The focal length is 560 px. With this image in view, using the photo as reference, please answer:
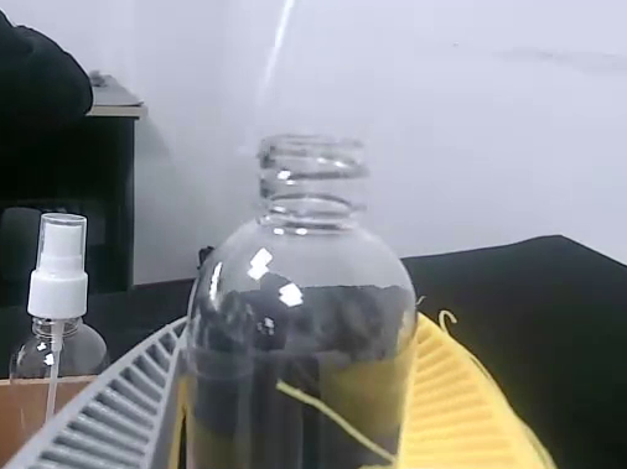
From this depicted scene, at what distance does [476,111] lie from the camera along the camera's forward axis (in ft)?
2.729

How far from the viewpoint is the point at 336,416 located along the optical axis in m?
0.097

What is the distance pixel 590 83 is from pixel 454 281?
1.003 feet

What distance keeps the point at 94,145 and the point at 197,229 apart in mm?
402

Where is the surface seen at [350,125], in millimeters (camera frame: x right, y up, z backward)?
(71, 213, -1106)

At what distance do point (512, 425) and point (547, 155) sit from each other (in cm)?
71.1

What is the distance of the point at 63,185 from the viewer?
5.184 feet

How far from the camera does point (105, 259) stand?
5.502 ft

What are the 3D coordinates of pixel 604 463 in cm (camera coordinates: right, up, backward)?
(18.0, -14.3, -36.2)

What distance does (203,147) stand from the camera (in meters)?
1.701

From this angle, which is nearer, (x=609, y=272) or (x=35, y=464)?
(x=35, y=464)

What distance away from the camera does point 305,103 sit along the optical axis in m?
1.247

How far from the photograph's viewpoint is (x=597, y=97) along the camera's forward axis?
2.208 ft

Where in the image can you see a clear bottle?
[307, 319]

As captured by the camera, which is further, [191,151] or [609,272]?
[191,151]

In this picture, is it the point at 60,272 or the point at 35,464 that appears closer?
the point at 35,464

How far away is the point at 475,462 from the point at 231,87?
1581 millimetres

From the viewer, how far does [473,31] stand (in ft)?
2.694
